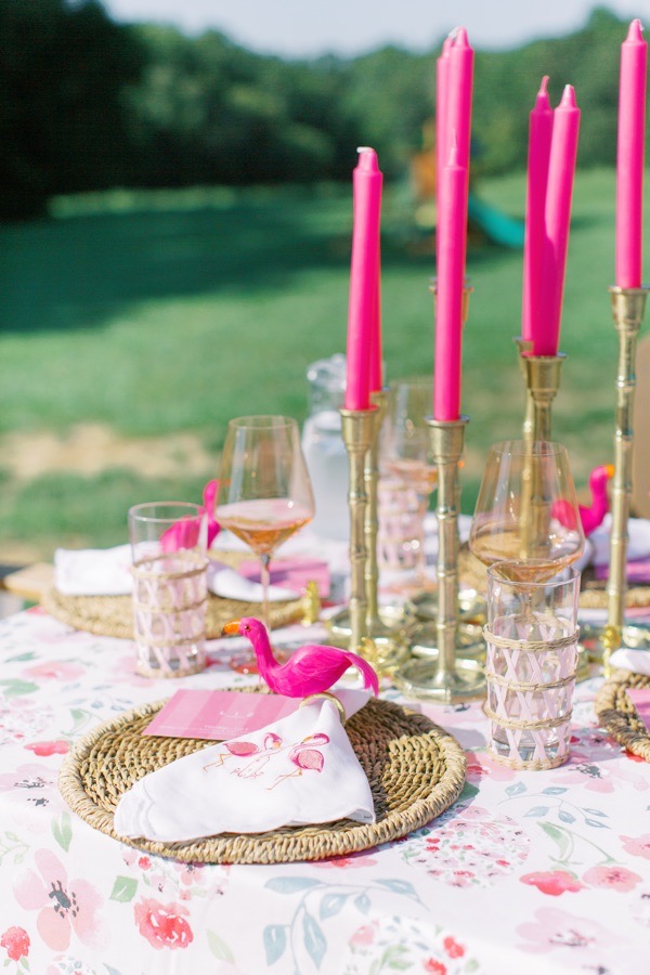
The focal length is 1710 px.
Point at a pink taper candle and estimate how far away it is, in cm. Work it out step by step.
Location: (451, 291)
Edge pixels: (444, 419), (455, 146)
Span in pixels = √((455 − 444)² + (419 − 146)²) = 273 px
Physical span ≈ 24.6 cm
Depth = focal length × physical span / span in pixels = 1710 × 24.6 / 273 = 154.1 cm
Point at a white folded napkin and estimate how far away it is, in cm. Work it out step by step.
Location: (257, 781)
Edge pixels: (114, 820), (354, 755)
Span in pixels = √((354 − 114)² + (820 − 755)²) = 249 px
Physical span ≈ 20.1 cm
Depth = focal length × physical span / span in pixels = 1710 × 20.1 / 249 = 138.0 cm
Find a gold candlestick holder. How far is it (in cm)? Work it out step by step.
Location: (444, 662)
Edge pixels: (444, 701), (449, 421)
Span in pixels = √((449 − 444)² + (701 − 421)²) = 280 px
Physical span ≈ 26.1 cm
Depth = focal length × physical span / span in pixels = 1710 × 26.1 / 280 = 159.4 cm
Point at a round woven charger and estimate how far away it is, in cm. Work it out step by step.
Location: (374, 738)
Edge pixels: (62, 787), (462, 783)
Span in pixels = √((462 − 62)² + (787 − 783)²) = 400 px
Physical span ≈ 33.4 cm
Depth = focal length × physical span / span in pixels = 1710 × 33.4 / 400 = 142.8 cm
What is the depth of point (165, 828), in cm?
133.5
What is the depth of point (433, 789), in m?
1.40
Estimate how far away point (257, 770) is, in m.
1.40
